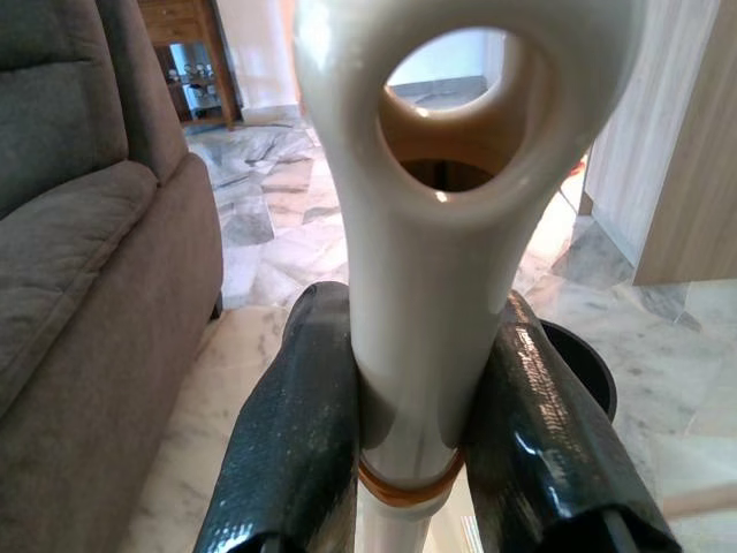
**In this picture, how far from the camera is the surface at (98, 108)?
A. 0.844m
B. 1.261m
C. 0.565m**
A. 0.844m

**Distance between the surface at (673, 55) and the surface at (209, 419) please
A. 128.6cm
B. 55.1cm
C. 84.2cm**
A. 128.6cm

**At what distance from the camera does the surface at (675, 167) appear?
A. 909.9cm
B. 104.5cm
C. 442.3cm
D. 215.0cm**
B. 104.5cm

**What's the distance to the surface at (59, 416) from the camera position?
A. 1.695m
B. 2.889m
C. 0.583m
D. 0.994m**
C. 0.583m

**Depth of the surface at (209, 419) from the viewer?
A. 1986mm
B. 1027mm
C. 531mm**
B. 1027mm

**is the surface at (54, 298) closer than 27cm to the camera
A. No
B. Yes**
A. No

